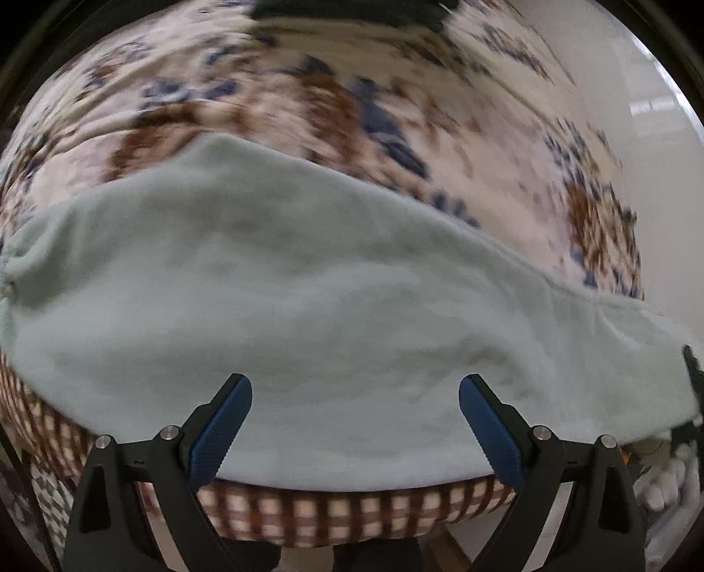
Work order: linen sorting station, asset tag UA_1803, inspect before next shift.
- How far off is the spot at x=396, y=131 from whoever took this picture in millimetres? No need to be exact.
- Approx. 258mm
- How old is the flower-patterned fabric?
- The photo doesn't show how old the fabric is, so I can't tell.
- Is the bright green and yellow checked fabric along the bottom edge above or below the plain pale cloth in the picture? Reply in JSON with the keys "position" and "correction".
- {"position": "below", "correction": "The checked fabric is brown and cream, not bright green and yellow."}
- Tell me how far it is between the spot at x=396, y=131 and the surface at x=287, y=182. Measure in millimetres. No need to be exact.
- Approx. 143mm
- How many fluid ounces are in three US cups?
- Three US cups hold 24 US fluid ounces.
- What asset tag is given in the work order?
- The asset tag in the work order is UA_1803.
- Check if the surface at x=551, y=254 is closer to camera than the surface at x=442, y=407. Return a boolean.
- False
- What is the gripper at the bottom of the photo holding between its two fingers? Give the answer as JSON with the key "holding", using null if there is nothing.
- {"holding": null}
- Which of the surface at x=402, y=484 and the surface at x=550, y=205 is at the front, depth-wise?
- The surface at x=402, y=484
